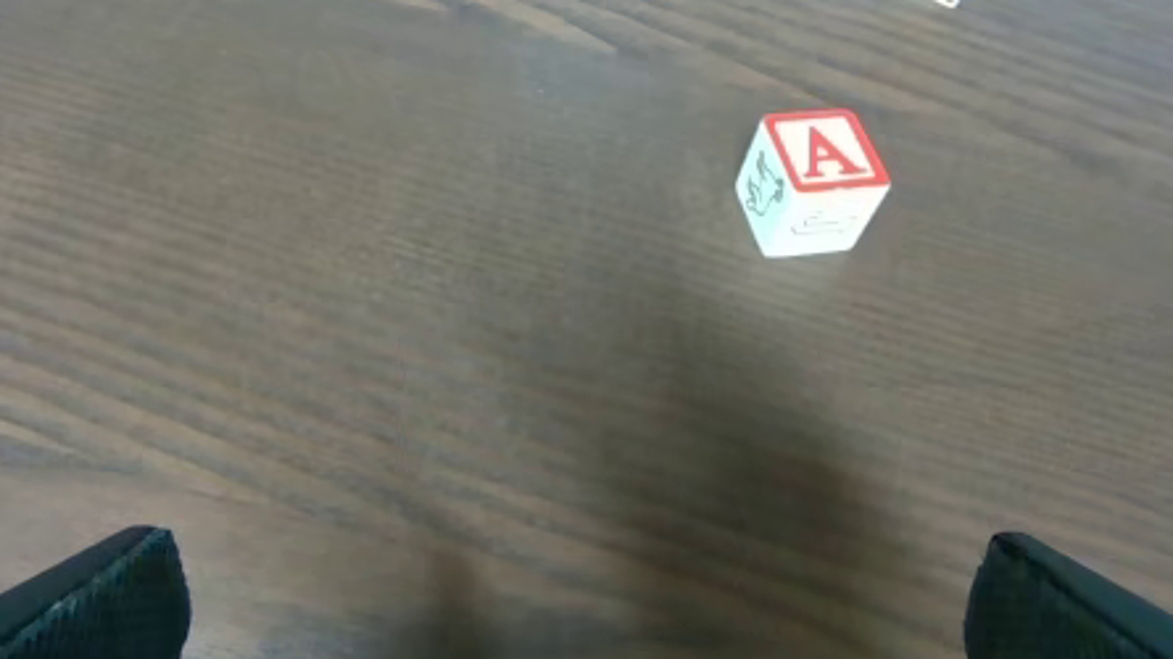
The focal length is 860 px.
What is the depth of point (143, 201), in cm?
23.8
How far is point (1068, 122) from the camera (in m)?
0.304
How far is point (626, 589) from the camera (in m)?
0.195
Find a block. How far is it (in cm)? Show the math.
Location: (813, 188)
Opposite edges: (738, 189), (888, 174)
Size in the image = sqrt((888 - 738)^2 + (189 - 174)^2) = 151 px
Real size: about 4.2 cm
Distance from the camera = focal length * real size / size in the image = 860 * 4.2 / 151 = 23.9 cm
